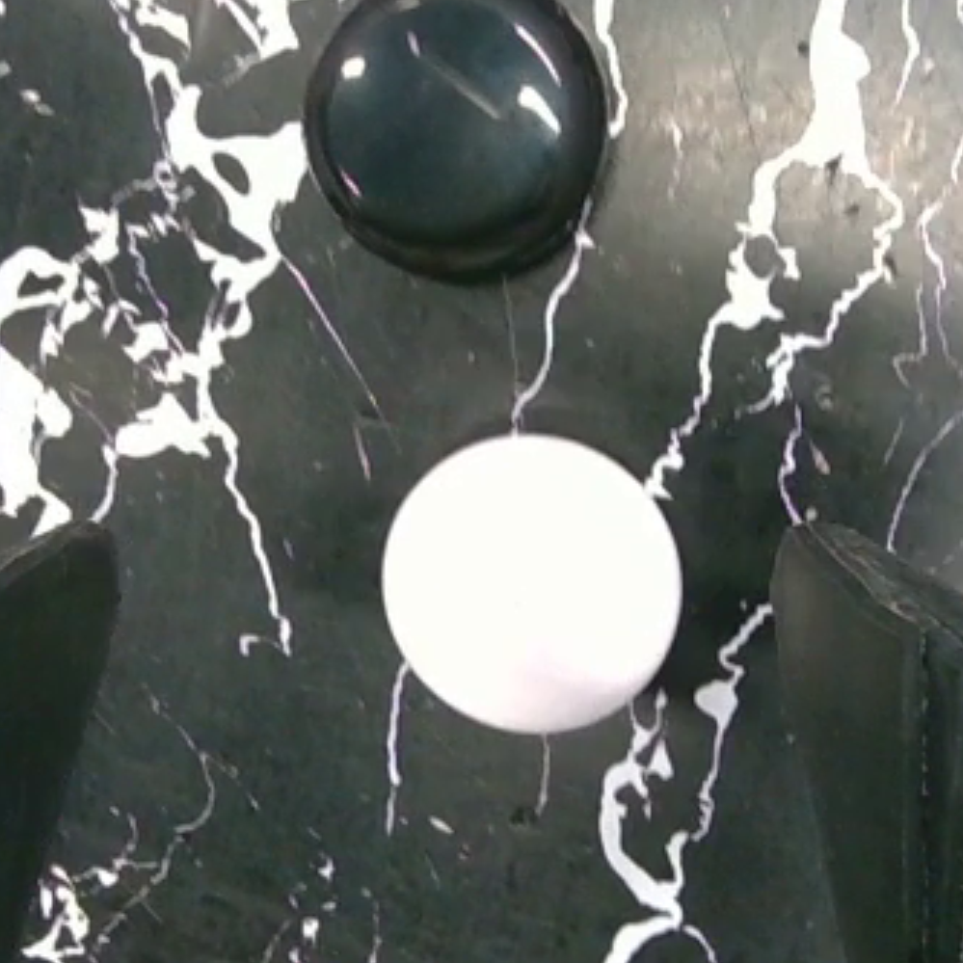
distance from fingertips to the smooth round white puck in cm? Roughly is fine. Spell it out.
four centimetres

